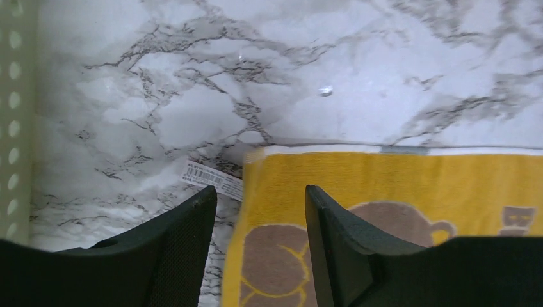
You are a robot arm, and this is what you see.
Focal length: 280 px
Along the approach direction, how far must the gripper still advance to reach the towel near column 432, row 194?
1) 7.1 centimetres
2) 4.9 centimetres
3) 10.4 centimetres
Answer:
2
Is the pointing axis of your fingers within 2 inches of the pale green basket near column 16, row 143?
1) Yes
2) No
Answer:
2
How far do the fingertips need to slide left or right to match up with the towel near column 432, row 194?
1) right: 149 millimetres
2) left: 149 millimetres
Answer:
1
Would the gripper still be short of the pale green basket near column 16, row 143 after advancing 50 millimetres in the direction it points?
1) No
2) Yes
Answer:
1
